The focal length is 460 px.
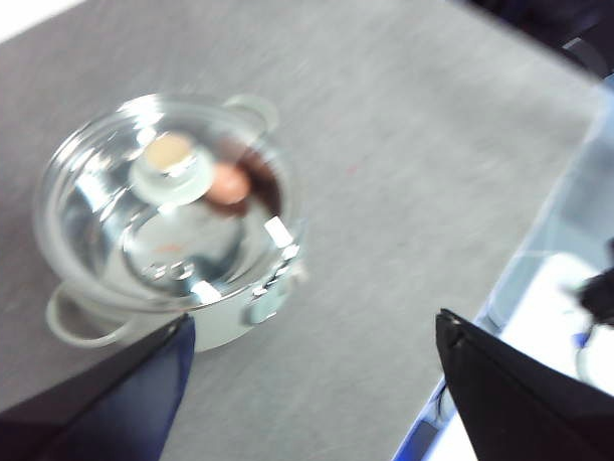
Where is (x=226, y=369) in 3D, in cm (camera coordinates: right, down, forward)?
(-8.7, 15.1, 49.6)

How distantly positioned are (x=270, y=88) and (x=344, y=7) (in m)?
0.245

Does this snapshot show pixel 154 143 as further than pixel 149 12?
No

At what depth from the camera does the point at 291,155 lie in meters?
0.650

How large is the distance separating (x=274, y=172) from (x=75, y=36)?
465mm

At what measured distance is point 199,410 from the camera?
47.4 cm

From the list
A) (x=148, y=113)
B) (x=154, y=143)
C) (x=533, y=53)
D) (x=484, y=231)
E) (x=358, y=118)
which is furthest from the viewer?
(x=533, y=53)

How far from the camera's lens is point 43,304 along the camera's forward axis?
511 mm

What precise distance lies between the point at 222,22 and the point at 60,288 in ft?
1.786

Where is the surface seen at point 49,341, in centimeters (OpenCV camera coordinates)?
(-27.3, 11.8, 49.2)

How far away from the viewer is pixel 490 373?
0.099 metres

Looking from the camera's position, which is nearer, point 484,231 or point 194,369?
point 194,369

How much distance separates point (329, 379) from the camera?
502mm

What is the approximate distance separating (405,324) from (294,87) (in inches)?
15.82

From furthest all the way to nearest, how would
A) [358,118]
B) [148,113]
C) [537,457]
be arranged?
[358,118] > [148,113] > [537,457]

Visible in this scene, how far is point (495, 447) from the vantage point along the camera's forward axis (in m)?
0.099

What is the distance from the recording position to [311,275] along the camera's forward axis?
0.561 m

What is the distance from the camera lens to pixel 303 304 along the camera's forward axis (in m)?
0.542

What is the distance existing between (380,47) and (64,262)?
61.2 cm

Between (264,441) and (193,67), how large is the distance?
542mm

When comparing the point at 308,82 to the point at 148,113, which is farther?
the point at 308,82

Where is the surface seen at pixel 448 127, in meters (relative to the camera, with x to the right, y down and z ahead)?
(0.221, -0.160, 0.709)

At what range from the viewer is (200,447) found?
45.7cm
